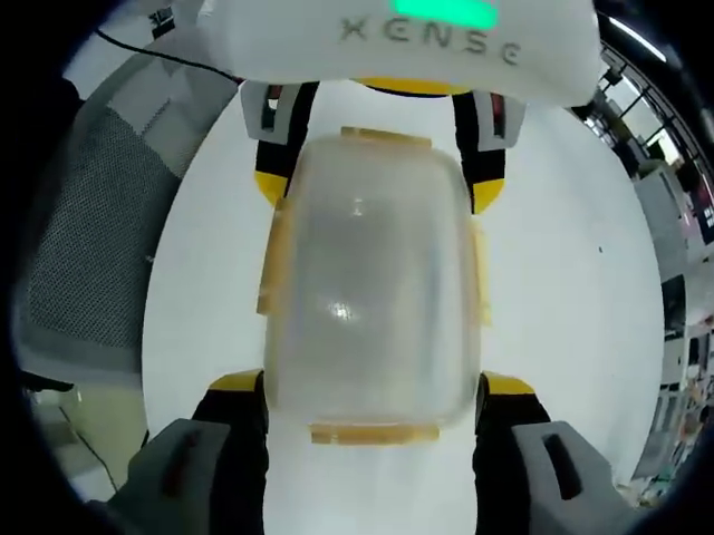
Question: Estimate the distance from the camera to the point at x=211, y=191. I need it in mm.
Answer: 194

Question: The point at x=251, y=320 is how far from the camera? I need it in mm.
Answer: 168

Question: For this image, determine the depth of the point at x=189, y=157. I need it in mm.
Answer: 217

Question: For my depth test, please say which of the point at x=262, y=409 and the point at x=224, y=101 is the farther object.
Answer: point at x=224, y=101

Question: How much deeper does the point at x=206, y=140 sit in the image than the point at x=198, y=401? I need it in mm.
Answer: 71

Question: distance from the point at x=211, y=191 to the point at x=262, y=409? I need it in mm.
Answer: 215

